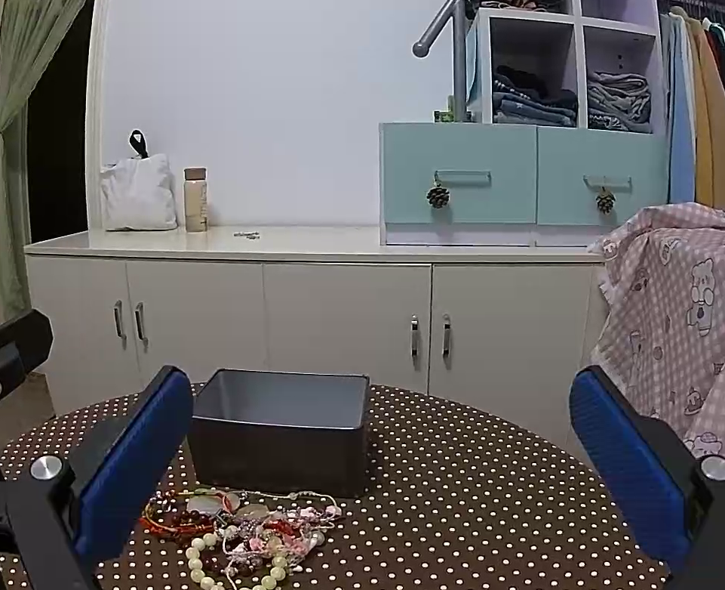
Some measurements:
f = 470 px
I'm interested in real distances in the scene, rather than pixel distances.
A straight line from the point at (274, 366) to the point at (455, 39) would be 0.901 metres long.
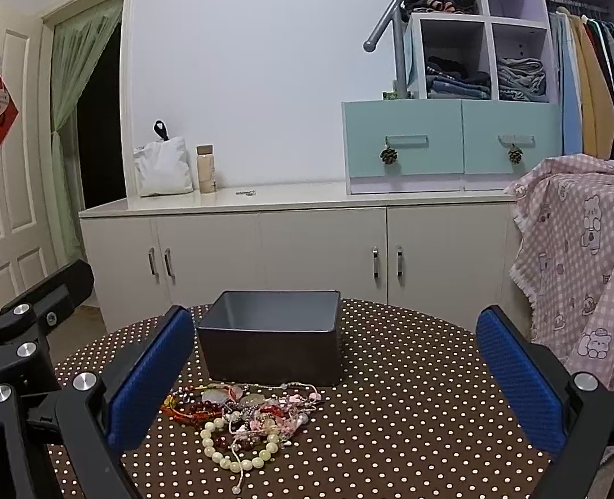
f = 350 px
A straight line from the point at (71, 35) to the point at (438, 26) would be 2.206 metres long.
